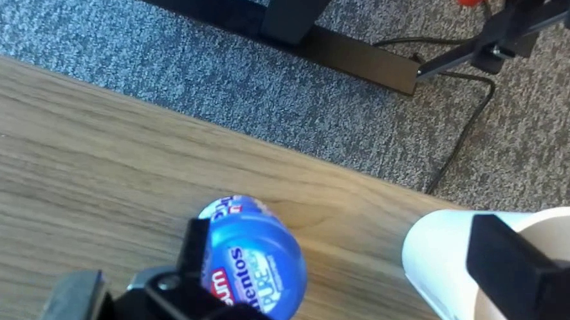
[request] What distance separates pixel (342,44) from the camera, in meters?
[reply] 0.977 metres
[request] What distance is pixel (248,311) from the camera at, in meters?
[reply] 0.094 metres
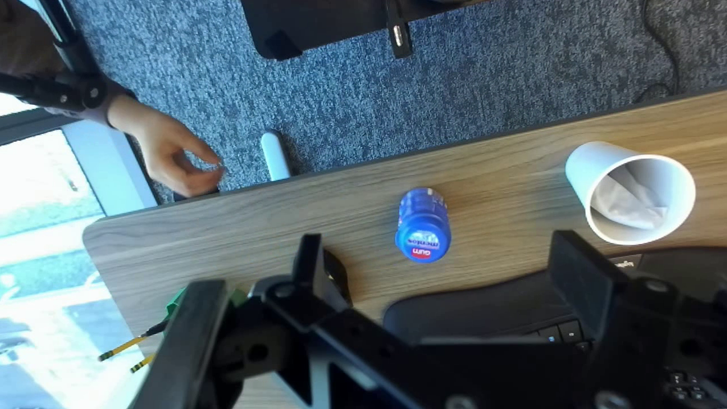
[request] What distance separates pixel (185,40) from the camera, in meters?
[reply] 1.219 metres
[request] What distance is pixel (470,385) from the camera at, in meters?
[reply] 0.073 metres
